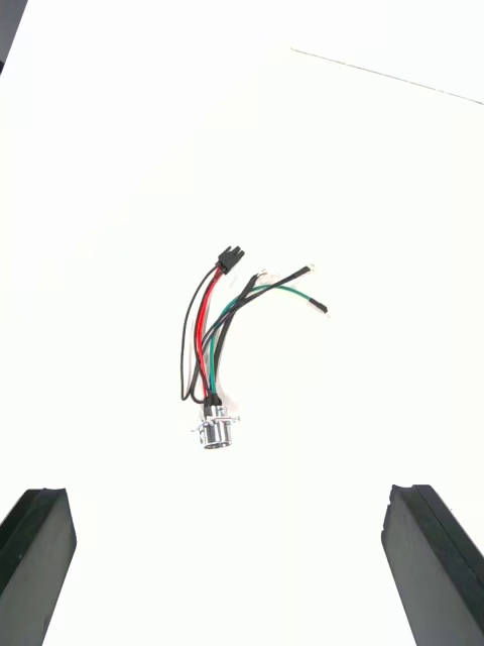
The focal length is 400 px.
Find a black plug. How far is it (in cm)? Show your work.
Pixel: (226, 260)
Edge pixels: (220, 267), (239, 248)
Apparent span = sqrt((239 - 220)^2 + (267 - 248)^2) = 27 px
Real span ≈ 2.5 cm
Depth = focal length * real span / apparent span = 400 * 2.5 / 27 = 37.0 cm
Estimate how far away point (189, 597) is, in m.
0.311
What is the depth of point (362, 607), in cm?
32.1
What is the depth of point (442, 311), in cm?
36.9
